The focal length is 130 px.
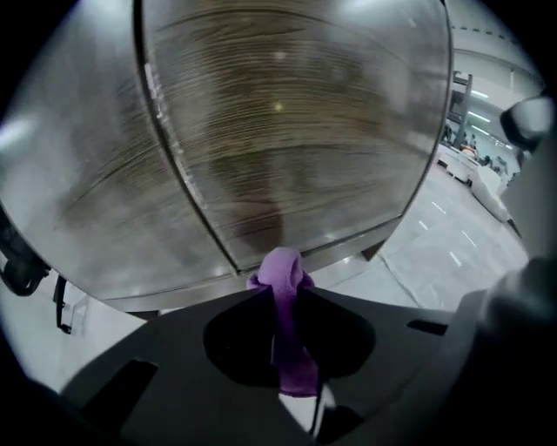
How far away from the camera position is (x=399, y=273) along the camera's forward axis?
0.46 meters

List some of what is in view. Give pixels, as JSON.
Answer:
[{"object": "purple cloth", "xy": [283, 277]}, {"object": "wood-grain cabinet doors", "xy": [286, 131]}]
